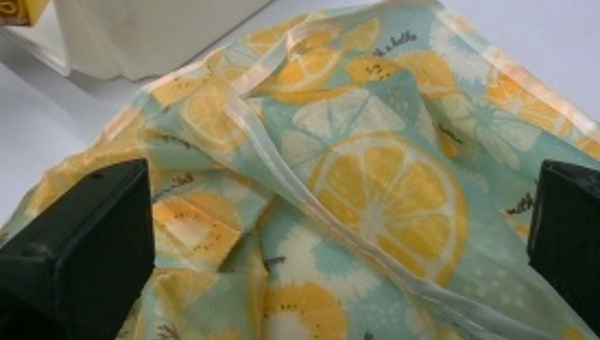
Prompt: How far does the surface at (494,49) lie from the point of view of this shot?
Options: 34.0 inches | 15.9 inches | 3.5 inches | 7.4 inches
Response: 7.4 inches

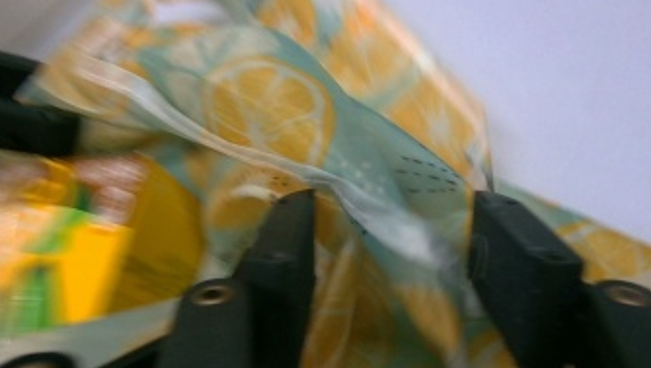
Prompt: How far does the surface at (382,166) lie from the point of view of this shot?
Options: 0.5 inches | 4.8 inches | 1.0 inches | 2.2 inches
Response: 4.8 inches

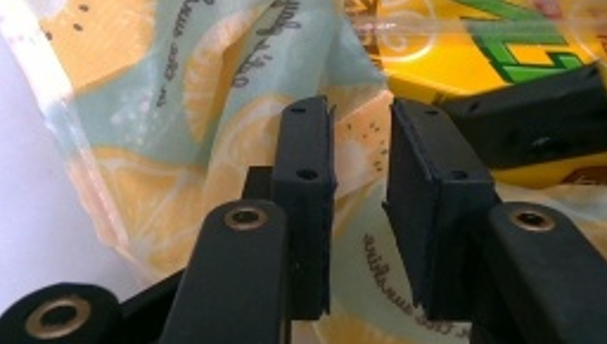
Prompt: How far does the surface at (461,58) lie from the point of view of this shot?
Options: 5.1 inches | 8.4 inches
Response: 5.1 inches

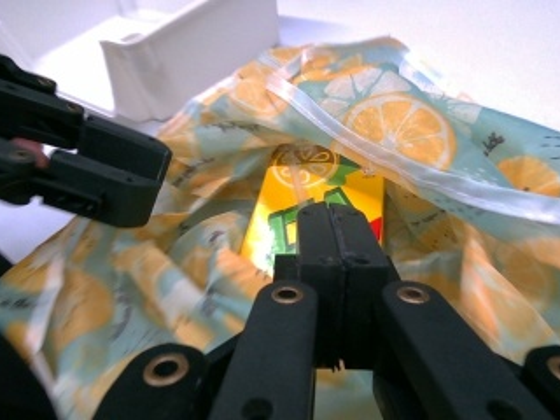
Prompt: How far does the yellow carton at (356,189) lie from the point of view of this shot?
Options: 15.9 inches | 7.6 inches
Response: 7.6 inches

